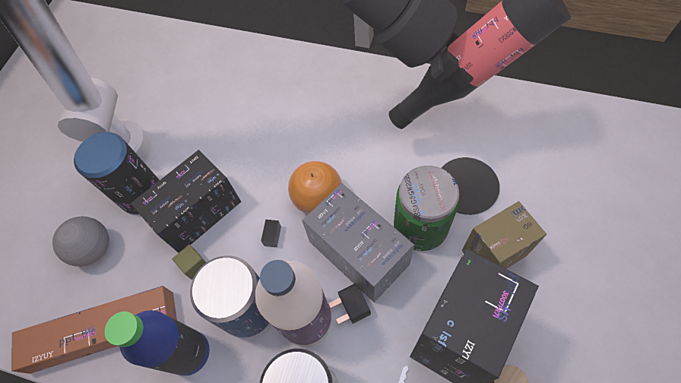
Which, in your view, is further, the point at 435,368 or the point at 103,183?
the point at 103,183

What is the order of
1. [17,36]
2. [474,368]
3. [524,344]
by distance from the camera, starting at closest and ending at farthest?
[474,368], [17,36], [524,344]

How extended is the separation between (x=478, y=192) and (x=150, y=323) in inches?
17.48

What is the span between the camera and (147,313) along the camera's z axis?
0.480 m

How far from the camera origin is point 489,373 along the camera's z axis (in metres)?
0.405

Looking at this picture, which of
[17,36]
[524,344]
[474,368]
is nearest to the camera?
[474,368]

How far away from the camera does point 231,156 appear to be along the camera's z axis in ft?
2.343

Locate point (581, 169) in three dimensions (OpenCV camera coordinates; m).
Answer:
(0.340, -0.031, 0.668)

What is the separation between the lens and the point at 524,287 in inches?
17.04

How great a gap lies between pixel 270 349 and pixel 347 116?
358mm

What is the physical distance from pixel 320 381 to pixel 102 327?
29.4 cm

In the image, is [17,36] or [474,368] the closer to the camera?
[474,368]

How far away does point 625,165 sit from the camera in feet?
2.187

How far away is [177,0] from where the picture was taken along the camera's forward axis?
6.853 feet

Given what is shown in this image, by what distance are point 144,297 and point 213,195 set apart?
152 mm

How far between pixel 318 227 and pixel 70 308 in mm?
354

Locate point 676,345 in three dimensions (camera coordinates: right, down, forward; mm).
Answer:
(398, 182, 561)

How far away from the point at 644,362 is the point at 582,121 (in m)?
0.336

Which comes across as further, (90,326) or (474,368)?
(90,326)

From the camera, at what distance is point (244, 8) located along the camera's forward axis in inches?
80.33

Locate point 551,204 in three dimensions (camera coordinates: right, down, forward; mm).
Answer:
(288, 18, 648)

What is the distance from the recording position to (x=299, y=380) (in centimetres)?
46.7

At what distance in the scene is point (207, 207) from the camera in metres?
0.624
